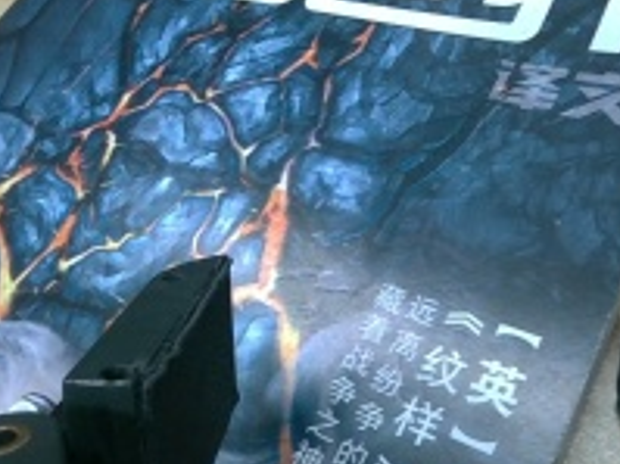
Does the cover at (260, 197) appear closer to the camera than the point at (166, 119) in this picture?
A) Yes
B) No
A) Yes
